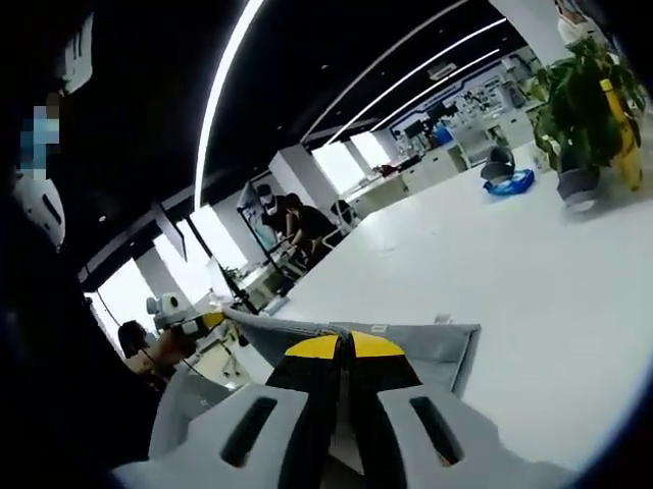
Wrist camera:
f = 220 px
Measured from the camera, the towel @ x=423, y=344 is 0.9 ft away.
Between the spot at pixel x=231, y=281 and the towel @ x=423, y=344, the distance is 3.5 ft.
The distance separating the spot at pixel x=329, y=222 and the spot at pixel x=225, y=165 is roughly 9.4 ft.
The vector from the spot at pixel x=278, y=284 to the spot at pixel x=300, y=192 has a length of 9.0 ft.
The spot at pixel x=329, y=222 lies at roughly 8.3 ft from the camera.
